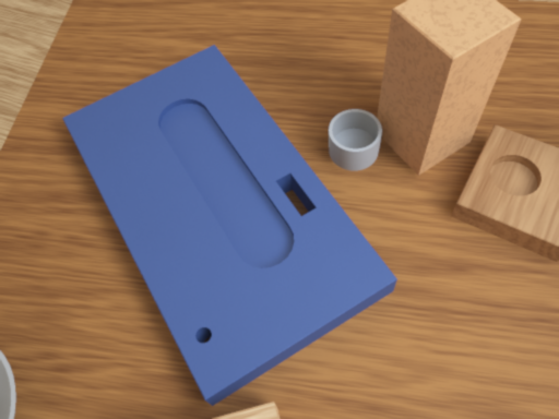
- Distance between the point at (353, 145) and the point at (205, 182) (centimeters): 10.1
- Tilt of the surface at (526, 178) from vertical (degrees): 90
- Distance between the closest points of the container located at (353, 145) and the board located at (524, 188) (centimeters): 5.9
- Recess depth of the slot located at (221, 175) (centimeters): 0.5
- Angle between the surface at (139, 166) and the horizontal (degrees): 0
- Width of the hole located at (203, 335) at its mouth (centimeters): 0.9
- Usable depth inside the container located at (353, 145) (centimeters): 1.8
